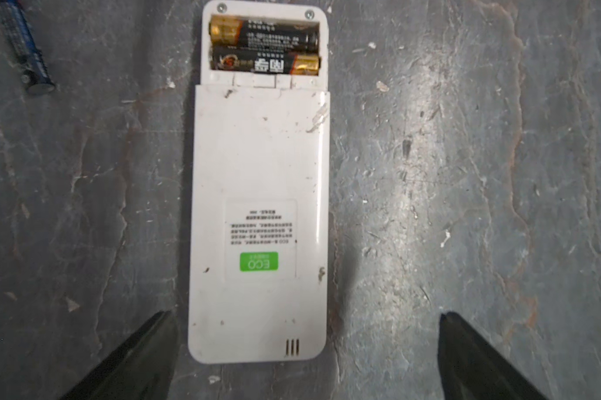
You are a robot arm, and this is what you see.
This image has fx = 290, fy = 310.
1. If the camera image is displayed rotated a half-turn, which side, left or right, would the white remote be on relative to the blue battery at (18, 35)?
left
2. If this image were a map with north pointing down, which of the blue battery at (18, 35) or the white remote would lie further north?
the white remote
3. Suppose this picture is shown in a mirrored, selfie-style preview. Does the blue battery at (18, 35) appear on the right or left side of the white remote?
right
